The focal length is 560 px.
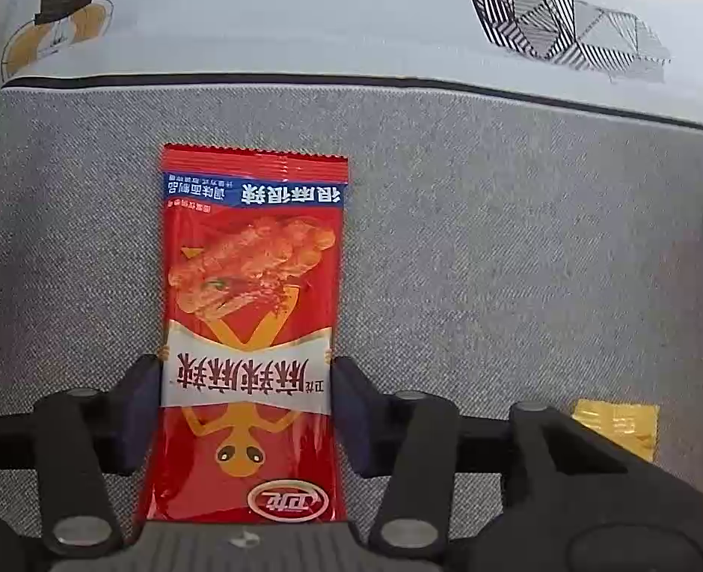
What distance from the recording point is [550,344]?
194mm

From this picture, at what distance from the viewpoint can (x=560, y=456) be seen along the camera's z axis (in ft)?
0.291

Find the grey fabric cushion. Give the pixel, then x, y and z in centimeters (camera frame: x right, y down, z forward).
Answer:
[487,260], at (5.1, -0.9, 20.1)

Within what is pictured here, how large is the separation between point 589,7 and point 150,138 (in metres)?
0.252

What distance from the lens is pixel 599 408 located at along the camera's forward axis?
0.170 m

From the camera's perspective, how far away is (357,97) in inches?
8.51

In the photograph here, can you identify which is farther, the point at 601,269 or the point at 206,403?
the point at 601,269

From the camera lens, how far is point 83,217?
0.598 feet

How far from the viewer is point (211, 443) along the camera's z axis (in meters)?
0.140

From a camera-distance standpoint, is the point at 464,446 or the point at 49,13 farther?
the point at 49,13

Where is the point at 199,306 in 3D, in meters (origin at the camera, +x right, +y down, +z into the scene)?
(-0.042, 0.006, 0.152)

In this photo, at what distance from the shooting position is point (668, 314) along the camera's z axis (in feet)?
0.680

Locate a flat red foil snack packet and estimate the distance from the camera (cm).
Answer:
[250,334], 15.2 cm

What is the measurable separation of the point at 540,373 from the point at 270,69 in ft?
0.520

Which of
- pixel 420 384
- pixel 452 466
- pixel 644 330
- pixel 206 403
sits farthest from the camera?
pixel 644 330

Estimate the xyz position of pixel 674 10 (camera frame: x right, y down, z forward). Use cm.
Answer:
(22.0, -16.6, 28.4)

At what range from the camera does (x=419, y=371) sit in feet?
0.599

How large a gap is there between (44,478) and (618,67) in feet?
0.987

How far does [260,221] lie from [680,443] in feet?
0.599
